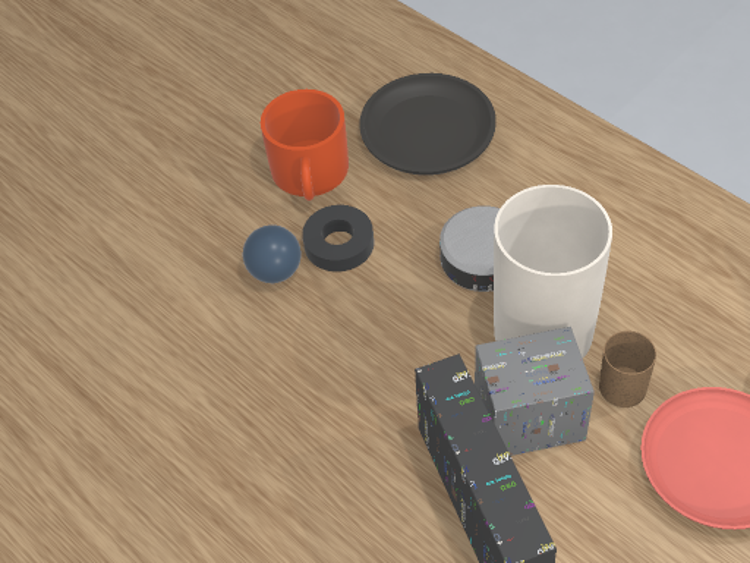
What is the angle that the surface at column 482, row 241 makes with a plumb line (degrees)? 90
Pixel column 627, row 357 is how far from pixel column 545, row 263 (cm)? 11.5
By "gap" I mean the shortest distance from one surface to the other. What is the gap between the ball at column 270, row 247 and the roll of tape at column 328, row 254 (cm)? 0.8
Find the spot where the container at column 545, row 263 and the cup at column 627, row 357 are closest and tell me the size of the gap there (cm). 2.2
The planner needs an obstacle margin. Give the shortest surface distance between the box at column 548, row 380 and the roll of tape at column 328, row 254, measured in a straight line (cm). 18.7
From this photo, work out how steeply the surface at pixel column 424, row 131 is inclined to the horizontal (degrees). 0
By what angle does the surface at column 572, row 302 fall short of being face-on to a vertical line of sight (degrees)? 89
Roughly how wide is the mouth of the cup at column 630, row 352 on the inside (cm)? 4.3
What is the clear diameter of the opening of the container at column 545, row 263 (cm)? 9.3
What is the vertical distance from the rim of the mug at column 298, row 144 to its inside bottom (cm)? 7.0
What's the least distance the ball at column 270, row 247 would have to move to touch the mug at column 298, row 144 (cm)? 4.6
